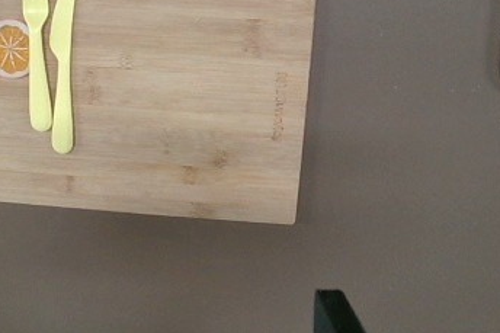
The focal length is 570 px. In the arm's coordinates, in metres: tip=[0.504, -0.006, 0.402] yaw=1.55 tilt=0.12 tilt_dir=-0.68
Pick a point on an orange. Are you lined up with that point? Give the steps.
Orange: at (7, 38)
Going straight down, the gripper lands at: (203, 80)
Offset right in the image ≈ -0.191 m
Offset up in the image ≈ 0.043 m
Image right, in the arm's axes = (cos(yaw), sin(yaw)) = (cos(1.55), sin(1.55)) = (0.021, 1.000)
Image up, in the arm's axes = (-sin(yaw), cos(yaw)) = (-1.000, 0.021)
Move = offset right * image right + offset up * image up = -0.191 * (0.021, 1.000) + 0.043 * (-1.000, 0.021) = (-0.047, -0.190) m
Target = tip + move = (0.504, -0.006) + (-0.047, -0.190) = (0.457, -0.196) m
Distance to move = sqrt((-0.047)^2 + (-0.190)^2) = 0.196 m
Lined up (within 0.02 m)? 0.196 >= 0.02, so no
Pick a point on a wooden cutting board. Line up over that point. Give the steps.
Wooden cutting board: at (191, 67)
Going straight down, the gripper lands at: (203, 80)
Offset right in the image ≈ -0.011 m
Offset up in the image ≈ 0.013 m
Image right, in the arm's axes = (cos(yaw), sin(yaw)) = (cos(1.55), sin(1.55)) = (0.021, 1.000)
Image up, in the arm's axes = (-sin(yaw), cos(yaw)) = (-1.000, 0.021)
Move = offset right * image right + offset up * image up = -0.011 * (0.021, 1.000) + 0.013 * (-1.000, 0.021) = (-0.013, -0.011) m
Target = tip + move = (0.504, -0.006) + (-0.013, -0.011) = (0.491, -0.017) m
Distance to move = sqrt((-0.013)^2 + (-0.011)^2) = 0.017 m
Lined up before the move (within 0.02 m)? 0.017 < 0.02, so yes
